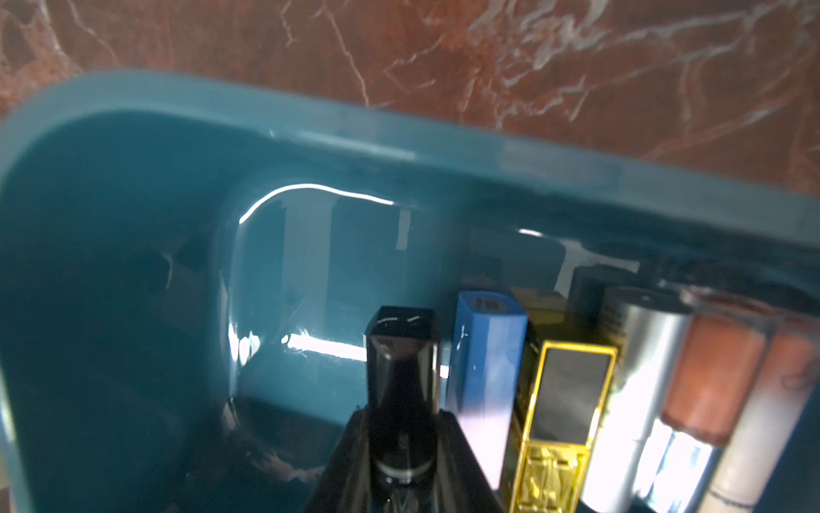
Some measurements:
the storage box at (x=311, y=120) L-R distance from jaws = left: 0.014 meters
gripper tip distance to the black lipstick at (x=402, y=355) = 0.039 meters
